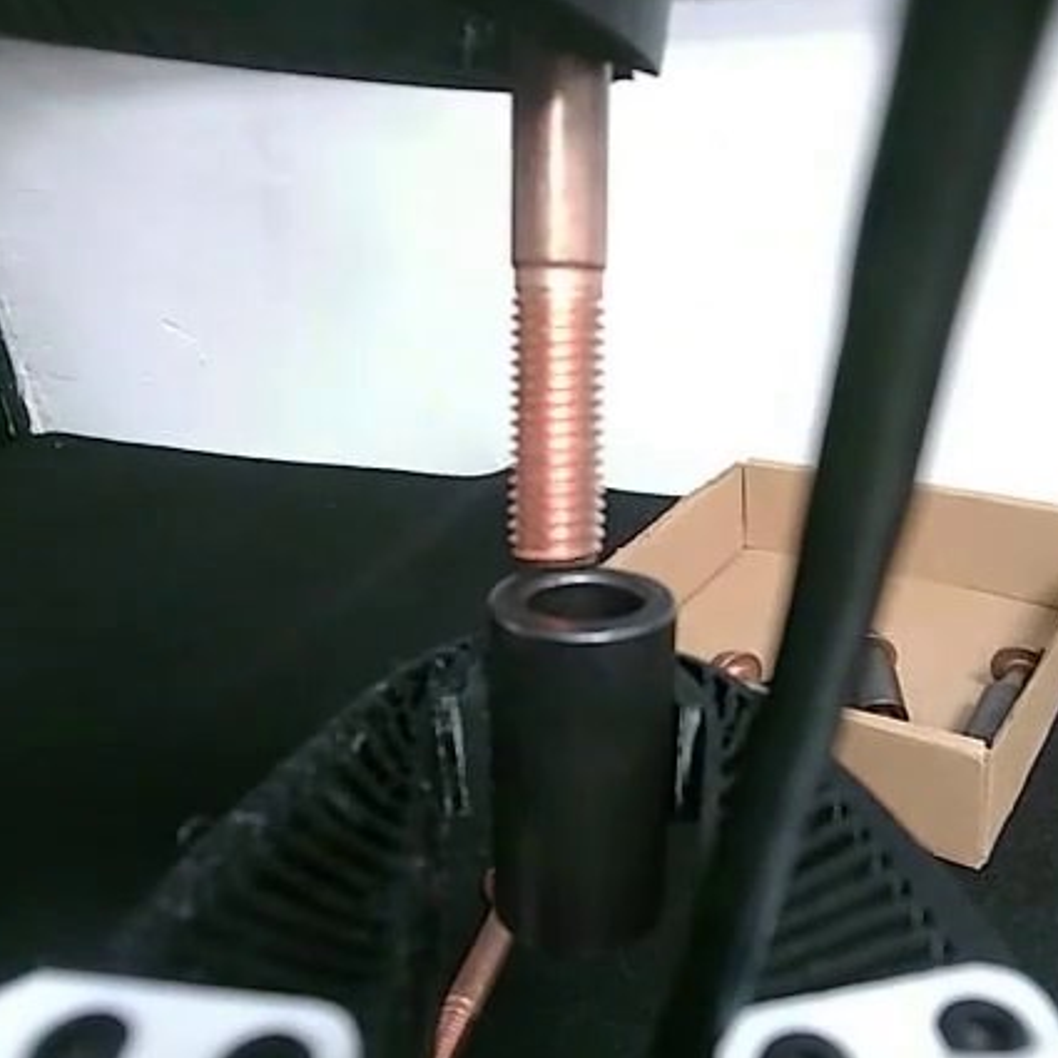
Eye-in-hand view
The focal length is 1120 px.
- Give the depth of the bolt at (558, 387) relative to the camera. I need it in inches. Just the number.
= 4.5
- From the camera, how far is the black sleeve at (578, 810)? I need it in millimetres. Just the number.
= 114
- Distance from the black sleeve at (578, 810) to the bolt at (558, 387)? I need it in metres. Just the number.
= 0.043
